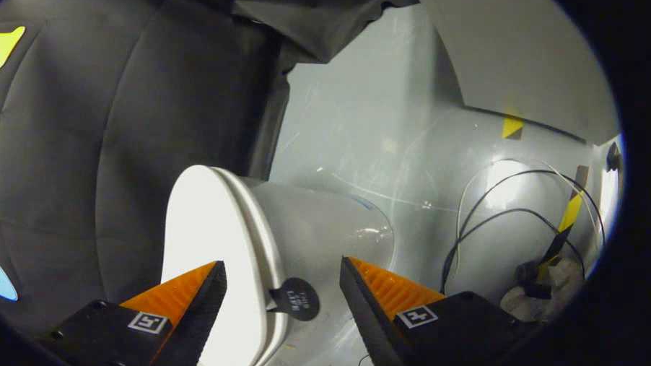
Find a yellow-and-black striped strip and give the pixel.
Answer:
(564,223)

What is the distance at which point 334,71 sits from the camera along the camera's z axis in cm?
61.1

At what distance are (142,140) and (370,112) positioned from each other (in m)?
0.58

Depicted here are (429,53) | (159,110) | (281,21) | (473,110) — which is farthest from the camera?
(281,21)

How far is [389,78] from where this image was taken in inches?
18.89

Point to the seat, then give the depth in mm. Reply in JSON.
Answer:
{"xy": [265, 274], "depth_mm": 176}

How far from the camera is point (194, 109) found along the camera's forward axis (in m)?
0.56

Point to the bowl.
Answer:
[328,223]

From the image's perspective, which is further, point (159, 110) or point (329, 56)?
point (329, 56)

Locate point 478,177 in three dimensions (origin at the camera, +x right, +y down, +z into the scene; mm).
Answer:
(257, -6, 336)

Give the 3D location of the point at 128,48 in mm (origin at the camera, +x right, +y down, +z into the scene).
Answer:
(-482, -395, 341)

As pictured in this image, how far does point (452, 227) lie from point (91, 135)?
81.1 centimetres

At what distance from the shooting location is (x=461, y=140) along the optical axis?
362mm

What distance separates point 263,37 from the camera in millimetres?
654

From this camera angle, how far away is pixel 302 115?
699 millimetres

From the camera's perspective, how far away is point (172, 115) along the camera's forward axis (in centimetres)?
51.2

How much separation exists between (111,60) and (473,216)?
870 millimetres

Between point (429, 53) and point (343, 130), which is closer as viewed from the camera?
point (429, 53)

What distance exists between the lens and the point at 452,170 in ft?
1.22

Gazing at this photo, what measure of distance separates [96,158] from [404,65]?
79.0 centimetres
